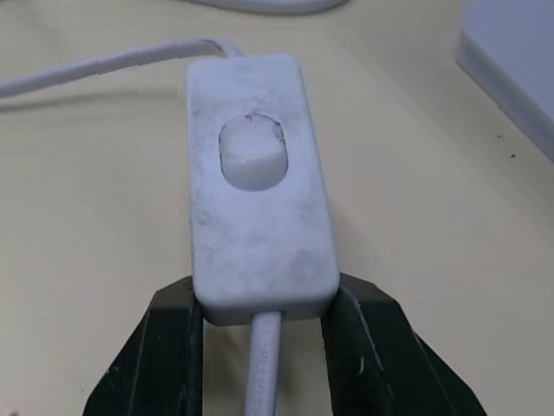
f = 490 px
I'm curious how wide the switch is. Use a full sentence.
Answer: In reality, the switch is 2.4 centimetres wide.
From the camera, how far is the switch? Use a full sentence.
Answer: The distance from the camera to the switch comes out to 8.8 centimetres.
